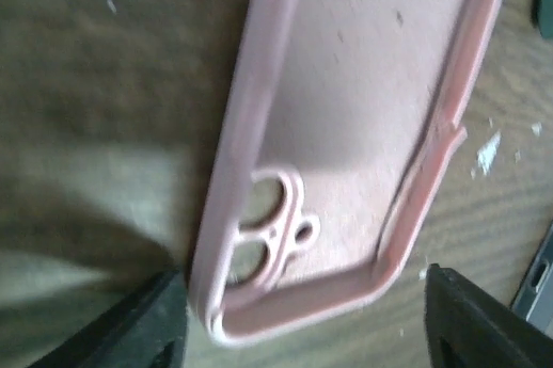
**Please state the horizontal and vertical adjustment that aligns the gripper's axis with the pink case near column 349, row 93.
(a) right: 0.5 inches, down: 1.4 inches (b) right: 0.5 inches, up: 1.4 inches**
b

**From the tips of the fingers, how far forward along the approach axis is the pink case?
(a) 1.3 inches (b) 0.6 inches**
a

